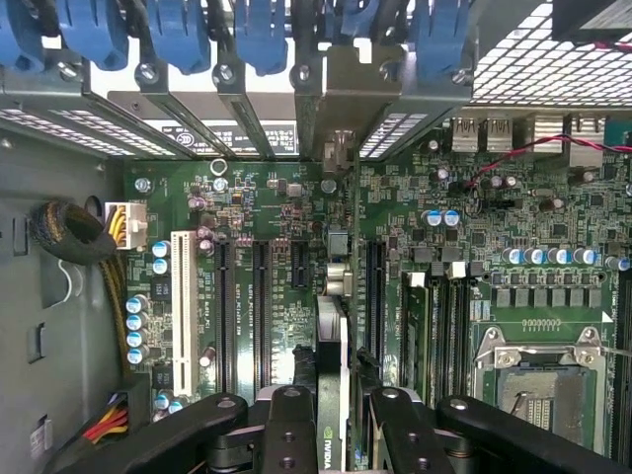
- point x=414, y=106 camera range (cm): 11.0
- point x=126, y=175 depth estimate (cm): 20.7
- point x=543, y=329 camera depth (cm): 21.7
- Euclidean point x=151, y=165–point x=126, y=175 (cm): 1.4
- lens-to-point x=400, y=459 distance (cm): 7.5
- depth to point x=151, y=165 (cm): 20.8
